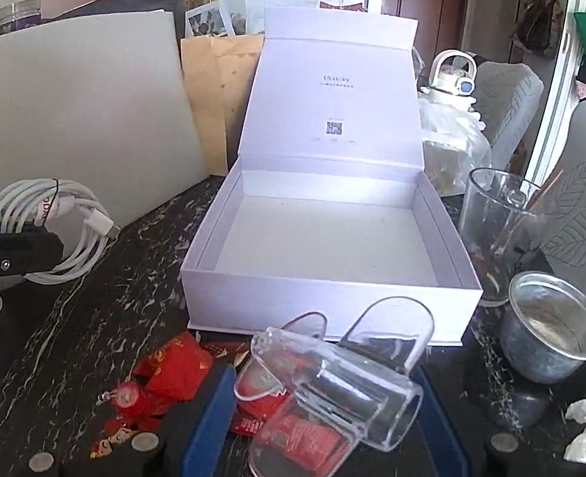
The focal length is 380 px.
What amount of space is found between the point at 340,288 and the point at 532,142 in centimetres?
211.2

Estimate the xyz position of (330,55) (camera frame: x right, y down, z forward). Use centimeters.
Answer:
(5.1, -26.8, 49.8)

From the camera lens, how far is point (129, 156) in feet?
1.317

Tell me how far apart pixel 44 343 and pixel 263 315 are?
0.195 meters

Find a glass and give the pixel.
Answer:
(498, 226)

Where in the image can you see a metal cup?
(550, 330)

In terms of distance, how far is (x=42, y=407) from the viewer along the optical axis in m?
0.210

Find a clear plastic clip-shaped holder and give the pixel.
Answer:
[334, 390]

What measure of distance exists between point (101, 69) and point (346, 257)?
1.103 ft

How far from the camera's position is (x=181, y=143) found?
46.6 cm

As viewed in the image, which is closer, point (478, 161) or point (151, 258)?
point (151, 258)

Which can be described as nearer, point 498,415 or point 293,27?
point 498,415

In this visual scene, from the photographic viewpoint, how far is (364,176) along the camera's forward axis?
1.445 ft

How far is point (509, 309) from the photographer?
0.833 ft

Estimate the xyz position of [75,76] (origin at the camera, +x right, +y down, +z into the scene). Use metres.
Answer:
(-0.227, -0.171, 0.314)

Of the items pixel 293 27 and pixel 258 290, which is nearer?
pixel 258 290

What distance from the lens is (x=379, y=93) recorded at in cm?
46.8

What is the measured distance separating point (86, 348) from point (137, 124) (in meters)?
0.263

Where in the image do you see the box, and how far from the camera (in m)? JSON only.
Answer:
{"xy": [331, 244], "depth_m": 0.384}

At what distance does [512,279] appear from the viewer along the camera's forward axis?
10.37 inches

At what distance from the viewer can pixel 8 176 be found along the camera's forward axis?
0.918 feet
